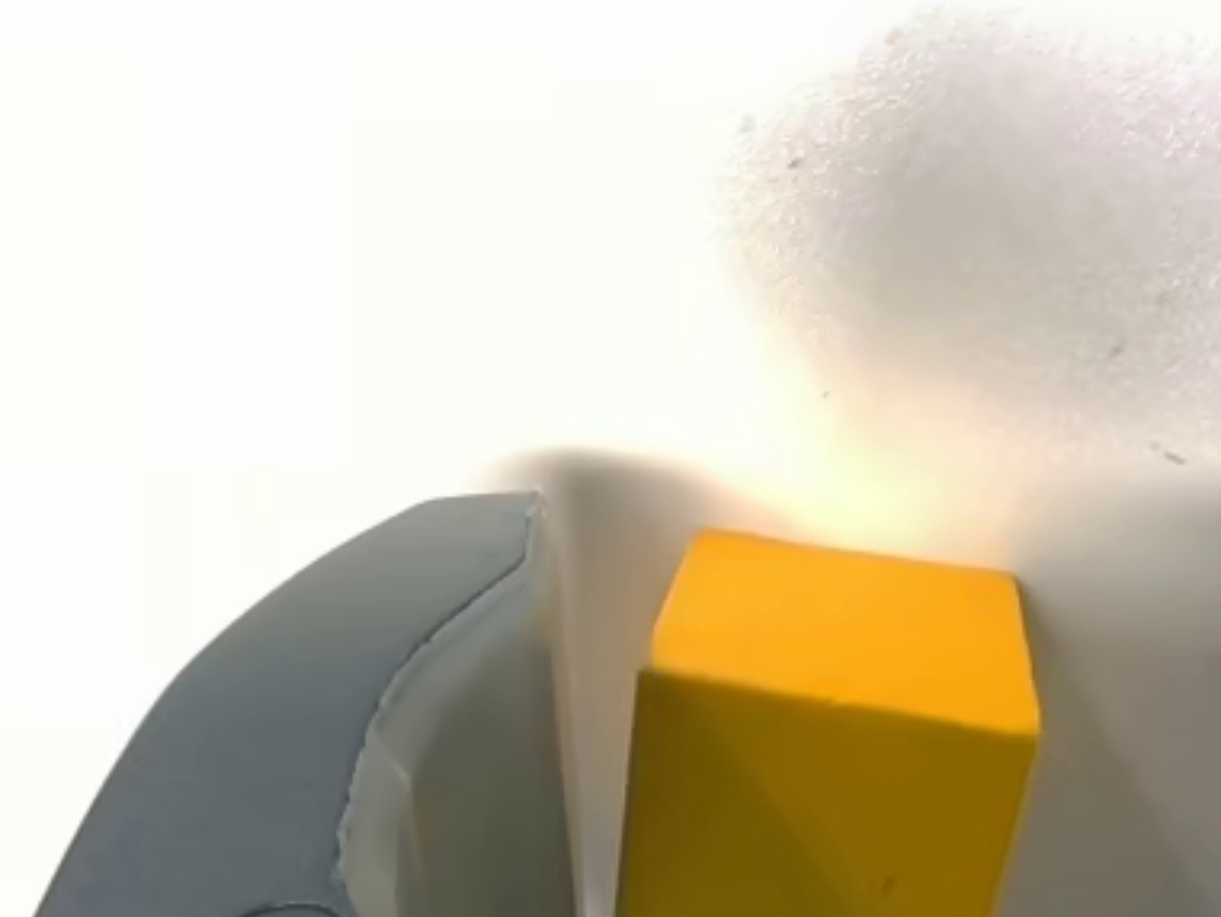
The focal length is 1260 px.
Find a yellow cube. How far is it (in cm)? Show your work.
Pixel: (831, 748)
Endpoints: (631, 752), (1021, 808)
Span in pixels = √((1021 − 631)² + (808 − 752)²) = 394 px
Actual span ≈ 4.0 cm
Distance = focal length × actual span ÷ span in pixels = 1260 × 4.0 ÷ 394 = 12.8 cm
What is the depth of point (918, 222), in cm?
14.1
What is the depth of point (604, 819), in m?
0.186
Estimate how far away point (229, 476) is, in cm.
17.7
